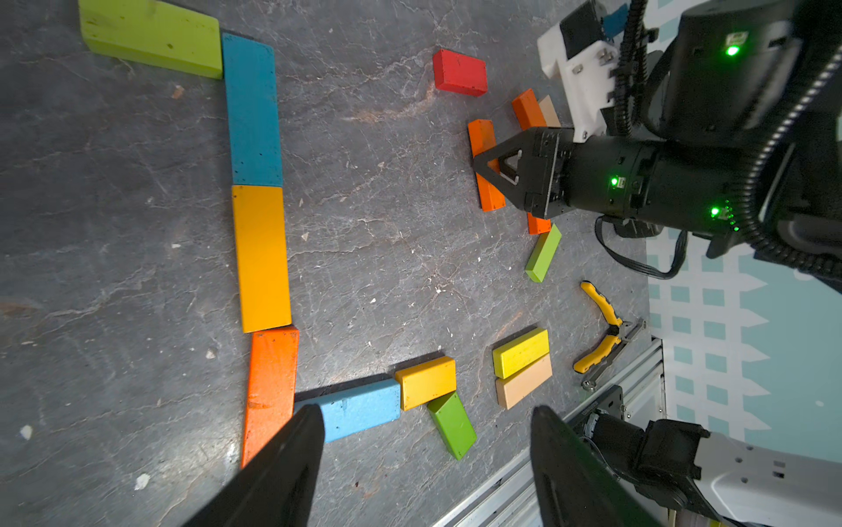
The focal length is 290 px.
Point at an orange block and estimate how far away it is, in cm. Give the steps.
Location: (270, 399)
Edge pixels: (248, 394), (293, 398)
Apparent size = √((293 - 248)² + (398 - 394)²) = 45 px
Actual size ≈ 2.9 cm
Distance = focal length · actual size / apparent size = 290 · 2.9 / 45 = 18.7 cm
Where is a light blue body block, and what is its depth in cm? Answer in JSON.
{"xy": [247, 55], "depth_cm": 19.2}
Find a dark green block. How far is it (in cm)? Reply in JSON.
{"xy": [445, 409], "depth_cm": 28.2}
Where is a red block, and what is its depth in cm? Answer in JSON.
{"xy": [460, 70], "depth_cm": 29.7}
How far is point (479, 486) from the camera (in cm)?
32.5
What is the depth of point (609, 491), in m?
0.06
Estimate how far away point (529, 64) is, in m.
0.38
